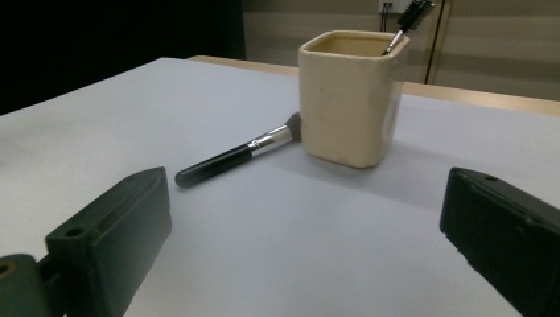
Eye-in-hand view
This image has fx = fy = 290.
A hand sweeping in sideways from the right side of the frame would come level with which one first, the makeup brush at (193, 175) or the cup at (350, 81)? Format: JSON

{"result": "the cup"}

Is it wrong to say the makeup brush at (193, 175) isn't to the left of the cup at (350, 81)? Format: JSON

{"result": "yes"}

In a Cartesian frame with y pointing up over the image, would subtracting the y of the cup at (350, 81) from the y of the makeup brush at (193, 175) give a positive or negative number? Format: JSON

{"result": "negative"}

